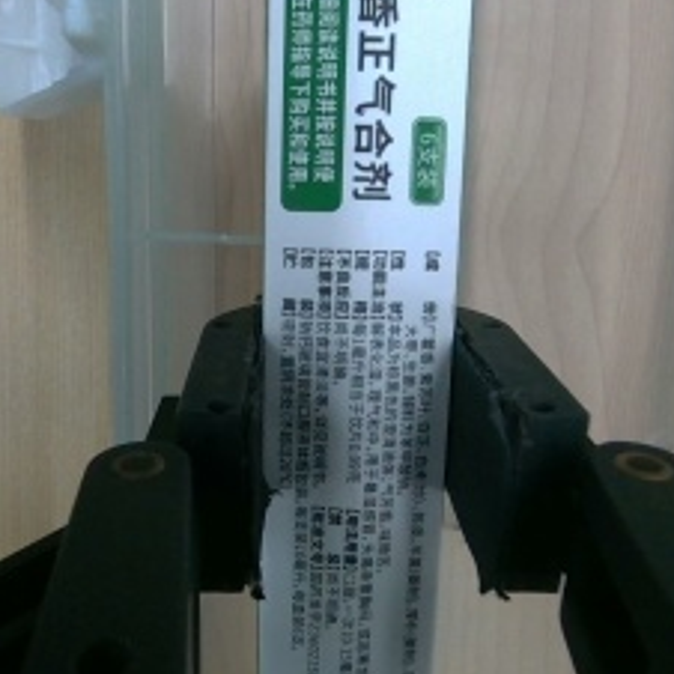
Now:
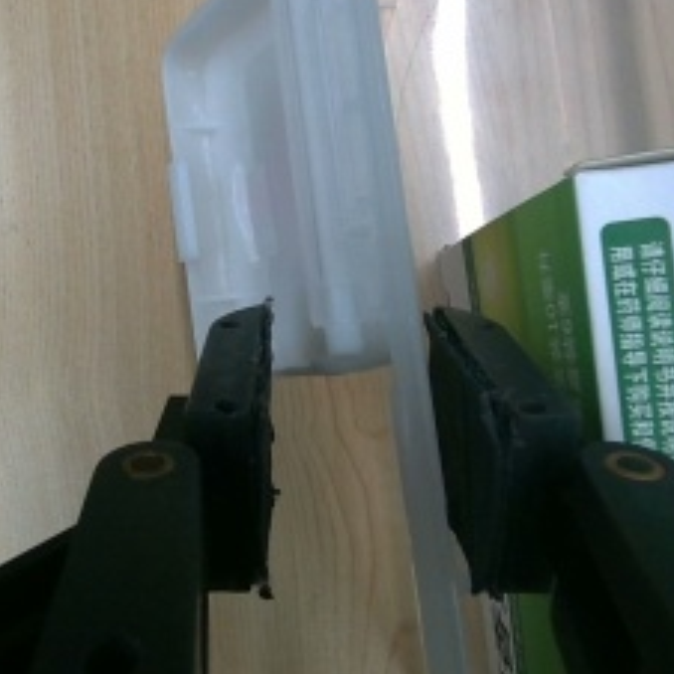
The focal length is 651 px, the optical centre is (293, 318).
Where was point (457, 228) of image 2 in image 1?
hidden
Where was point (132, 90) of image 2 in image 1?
out of view
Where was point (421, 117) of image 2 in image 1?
out of view
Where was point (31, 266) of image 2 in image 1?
out of view
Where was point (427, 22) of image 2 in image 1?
out of view
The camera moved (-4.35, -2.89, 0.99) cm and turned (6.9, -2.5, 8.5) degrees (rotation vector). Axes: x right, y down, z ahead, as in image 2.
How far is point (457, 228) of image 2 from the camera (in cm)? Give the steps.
Match in image 1: hidden, so can't triangulate
Depth ≈ 17.8 cm
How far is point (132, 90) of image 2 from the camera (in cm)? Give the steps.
Match in image 1: out of view, so can't triangulate
Depth ≈ 18.3 cm
